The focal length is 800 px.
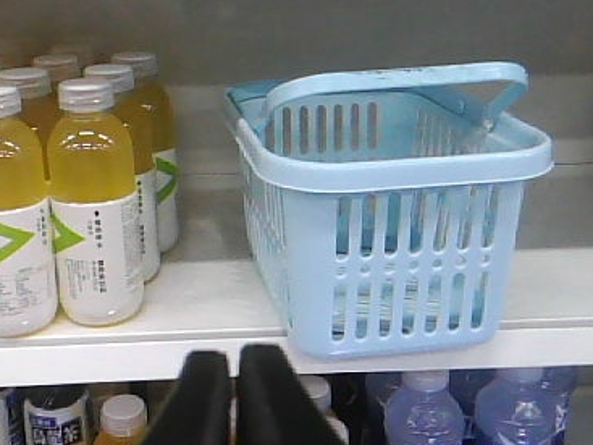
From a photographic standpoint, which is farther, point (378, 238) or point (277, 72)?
point (277, 72)

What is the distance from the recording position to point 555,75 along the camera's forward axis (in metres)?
0.921

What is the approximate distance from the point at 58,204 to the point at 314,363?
0.221 m

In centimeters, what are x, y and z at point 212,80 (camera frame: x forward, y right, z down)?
(88.4, -9.4, -15.9)

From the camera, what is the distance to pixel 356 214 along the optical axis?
0.512 meters

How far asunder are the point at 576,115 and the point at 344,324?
51.6 centimetres

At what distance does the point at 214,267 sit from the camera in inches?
28.16

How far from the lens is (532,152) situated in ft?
1.693

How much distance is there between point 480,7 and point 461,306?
44.2 centimetres

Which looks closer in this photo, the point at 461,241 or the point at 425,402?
the point at 461,241

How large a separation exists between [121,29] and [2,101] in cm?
33.9

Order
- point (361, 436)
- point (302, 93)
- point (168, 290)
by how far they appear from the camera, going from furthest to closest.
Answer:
point (361, 436) → point (168, 290) → point (302, 93)

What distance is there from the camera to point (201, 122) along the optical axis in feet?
2.948

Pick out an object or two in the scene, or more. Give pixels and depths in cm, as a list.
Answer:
- basket [411,251]: 54.3 cm

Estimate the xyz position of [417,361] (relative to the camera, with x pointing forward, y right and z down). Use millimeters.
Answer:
(605, 89, 103)

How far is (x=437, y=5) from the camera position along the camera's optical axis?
880mm

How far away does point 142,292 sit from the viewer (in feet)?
2.064

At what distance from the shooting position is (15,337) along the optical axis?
0.589 meters
